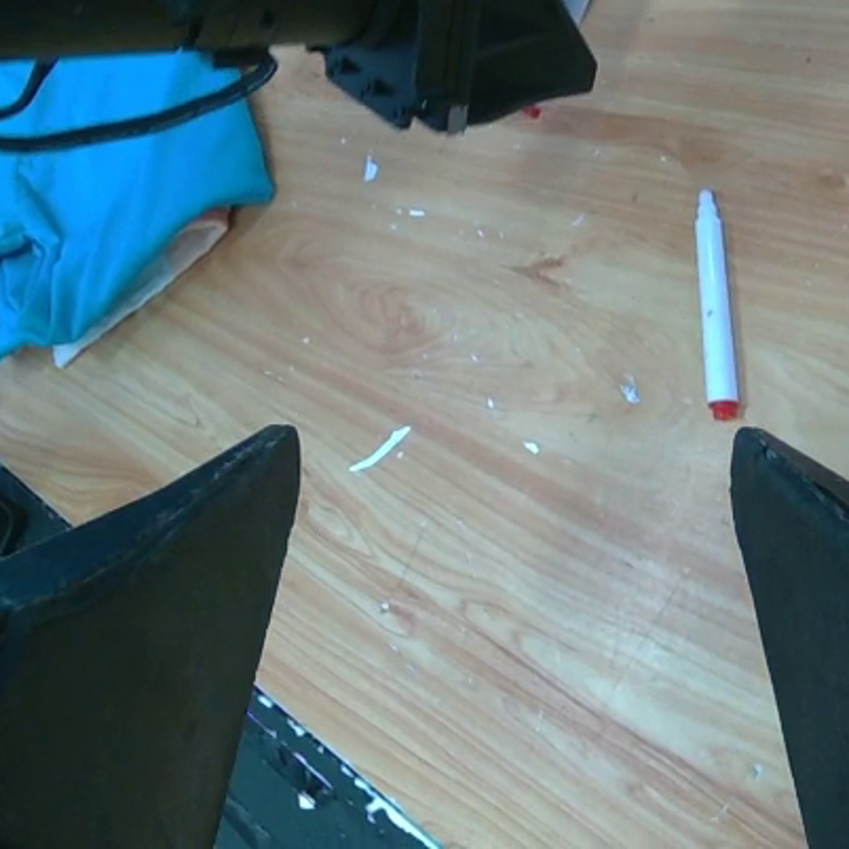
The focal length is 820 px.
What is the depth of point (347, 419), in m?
0.355
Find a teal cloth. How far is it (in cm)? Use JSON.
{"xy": [64, 227], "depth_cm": 48.4}
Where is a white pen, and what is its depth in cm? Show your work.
Pixel: (721, 347)
Edge pixels: (704, 190), (725, 422)
Size in the image = sqrt((725 - 704)^2 + (422 - 190)^2) = 233 px
True size ≈ 8.4 cm
Distance from the camera = focal length * true size / size in the image = 820 * 8.4 / 233 = 29.6 cm
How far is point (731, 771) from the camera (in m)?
0.242
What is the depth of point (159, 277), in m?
0.437
